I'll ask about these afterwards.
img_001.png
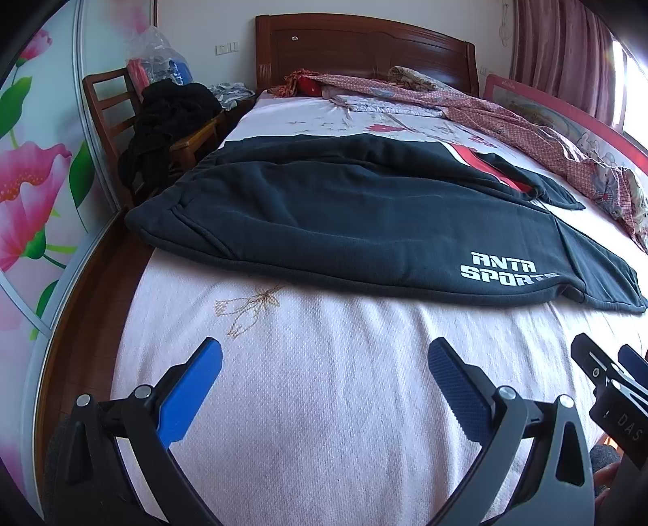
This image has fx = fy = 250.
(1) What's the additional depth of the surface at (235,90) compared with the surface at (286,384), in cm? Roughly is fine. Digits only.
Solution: 97
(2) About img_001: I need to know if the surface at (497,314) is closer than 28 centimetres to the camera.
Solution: Yes.
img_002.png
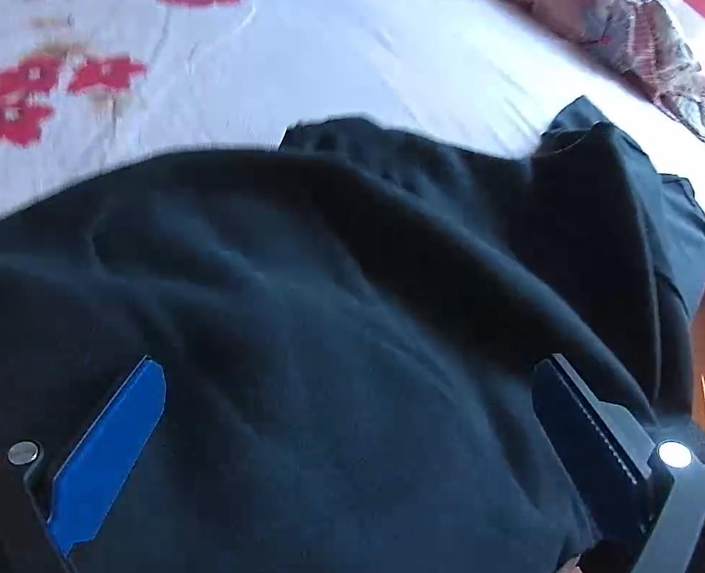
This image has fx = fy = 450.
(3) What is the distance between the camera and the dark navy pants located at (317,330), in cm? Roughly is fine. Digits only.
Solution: 18
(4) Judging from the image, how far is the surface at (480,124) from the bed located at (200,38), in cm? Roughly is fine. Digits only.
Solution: 25
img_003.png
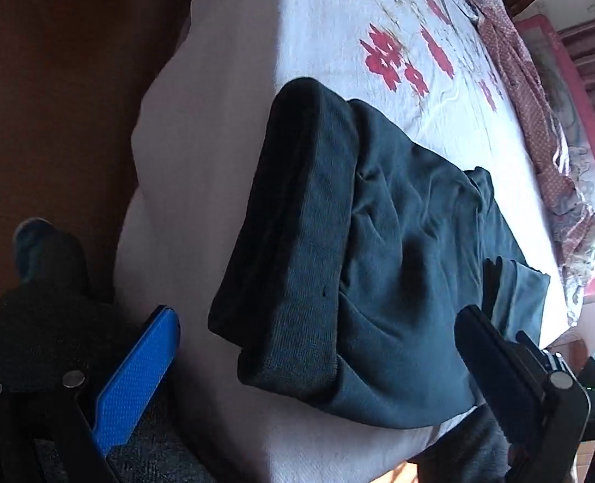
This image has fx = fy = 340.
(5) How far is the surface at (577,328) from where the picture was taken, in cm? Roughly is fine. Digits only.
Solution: 166
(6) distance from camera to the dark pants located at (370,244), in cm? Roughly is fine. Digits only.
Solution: 16
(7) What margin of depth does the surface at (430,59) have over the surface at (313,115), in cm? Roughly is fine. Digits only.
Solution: 25
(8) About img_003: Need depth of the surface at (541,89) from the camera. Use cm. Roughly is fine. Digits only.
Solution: 94
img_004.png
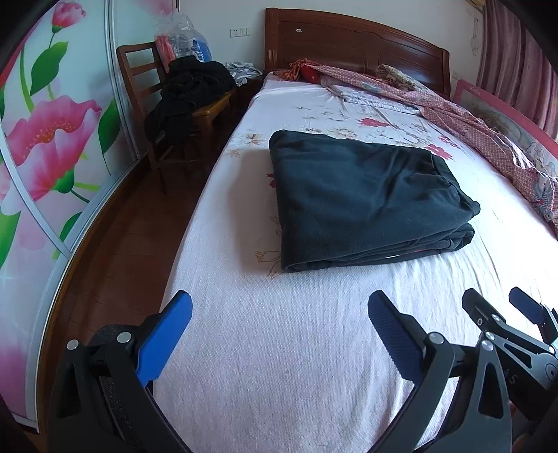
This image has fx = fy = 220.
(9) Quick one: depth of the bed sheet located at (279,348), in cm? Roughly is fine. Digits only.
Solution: 17
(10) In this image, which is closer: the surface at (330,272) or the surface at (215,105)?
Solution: surface at (330,272)
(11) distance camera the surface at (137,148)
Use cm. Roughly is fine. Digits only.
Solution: 108
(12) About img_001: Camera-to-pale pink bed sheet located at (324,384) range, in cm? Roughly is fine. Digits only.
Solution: 15
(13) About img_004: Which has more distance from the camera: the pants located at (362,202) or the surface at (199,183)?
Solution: surface at (199,183)
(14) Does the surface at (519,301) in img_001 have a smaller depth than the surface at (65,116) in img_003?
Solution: Yes.
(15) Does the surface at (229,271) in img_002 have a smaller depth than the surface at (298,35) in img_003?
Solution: Yes.
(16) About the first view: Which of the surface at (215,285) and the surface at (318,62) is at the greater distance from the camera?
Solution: surface at (318,62)
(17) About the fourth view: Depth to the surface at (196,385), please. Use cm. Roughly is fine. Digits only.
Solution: 14
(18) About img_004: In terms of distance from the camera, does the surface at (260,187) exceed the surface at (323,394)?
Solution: Yes.
